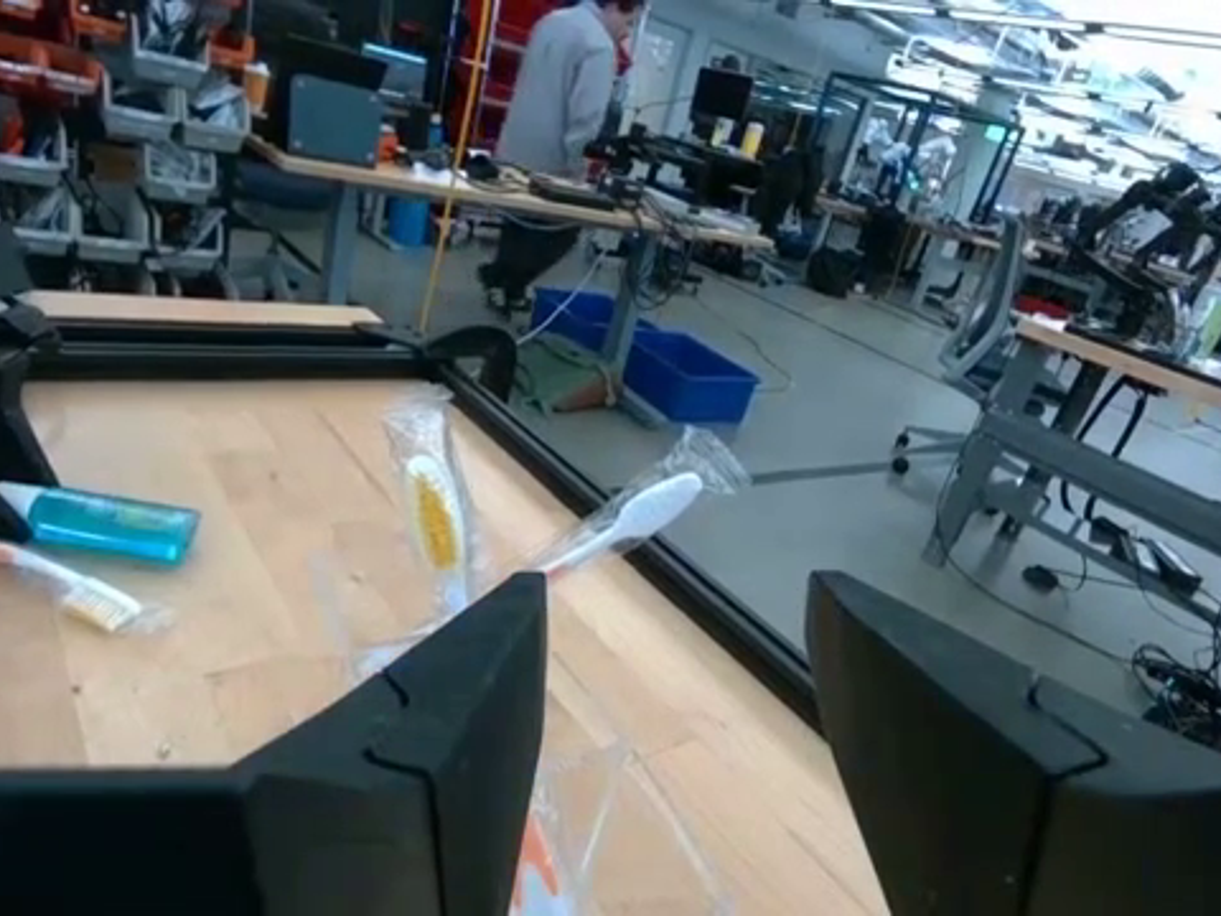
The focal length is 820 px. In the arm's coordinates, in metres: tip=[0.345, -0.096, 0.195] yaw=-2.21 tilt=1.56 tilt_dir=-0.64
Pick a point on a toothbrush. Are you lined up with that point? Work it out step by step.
Toothbrush: at (92, 599)
Going straight down, the gripper lands: below the image
Offset right in the image ≈ -0.205 m
Offset up in the image ≈ 0.222 m
Image right, in the arm's axes = (cos(yaw), sin(yaw)) = (cos(-2.21), sin(-2.21)) = (-0.597, -0.803)
Image up, in the arm's axes = (-sin(yaw), cos(yaw)) = (0.803, -0.597)
Move = offset right × image right + offset up × image up = -0.205 × (-0.597, -0.803) + 0.222 × (0.803, -0.597) = (0.301, 0.032) m
Target = tip + move = (0.345, -0.096) + (0.301, 0.032) = (0.646, -0.064) m
Distance to move = √(0.301² + 0.032²) = 0.303 m
Lined up (within 0.02 m)? 0.303 ≥ 0.02, so no
